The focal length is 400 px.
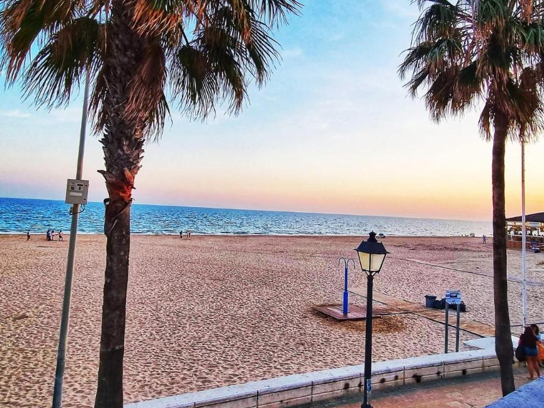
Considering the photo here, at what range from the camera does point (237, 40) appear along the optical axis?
4.89 m

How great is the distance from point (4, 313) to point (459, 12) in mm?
14084

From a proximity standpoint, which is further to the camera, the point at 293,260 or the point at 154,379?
the point at 293,260

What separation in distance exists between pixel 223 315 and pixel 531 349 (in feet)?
27.0

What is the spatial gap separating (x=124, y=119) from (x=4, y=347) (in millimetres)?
8069

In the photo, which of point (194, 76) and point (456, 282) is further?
point (456, 282)

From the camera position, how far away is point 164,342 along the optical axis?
10.1m

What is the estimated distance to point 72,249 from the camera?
589 cm

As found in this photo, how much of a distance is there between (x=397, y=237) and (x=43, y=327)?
7114 centimetres

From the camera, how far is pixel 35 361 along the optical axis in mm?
8696

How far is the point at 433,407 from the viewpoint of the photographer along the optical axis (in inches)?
254

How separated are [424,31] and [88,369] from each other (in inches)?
365

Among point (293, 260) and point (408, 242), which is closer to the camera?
point (293, 260)

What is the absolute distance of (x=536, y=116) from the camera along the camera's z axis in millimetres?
7243

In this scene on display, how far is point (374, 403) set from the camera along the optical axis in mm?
6535

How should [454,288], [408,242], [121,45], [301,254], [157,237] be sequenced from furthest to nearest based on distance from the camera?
[408,242]
[157,237]
[301,254]
[454,288]
[121,45]

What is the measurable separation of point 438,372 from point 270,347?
12.9ft

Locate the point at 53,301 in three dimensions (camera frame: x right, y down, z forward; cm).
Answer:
(-739, 327, 1389)

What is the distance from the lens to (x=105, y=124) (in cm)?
433

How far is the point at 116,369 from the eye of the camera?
423 cm

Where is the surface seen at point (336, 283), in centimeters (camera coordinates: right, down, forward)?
(315, 385, 1982)

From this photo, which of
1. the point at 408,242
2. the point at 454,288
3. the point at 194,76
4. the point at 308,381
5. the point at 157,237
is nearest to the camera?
the point at 194,76

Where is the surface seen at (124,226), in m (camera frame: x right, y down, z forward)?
(-1.51, 0.23, 4.15)
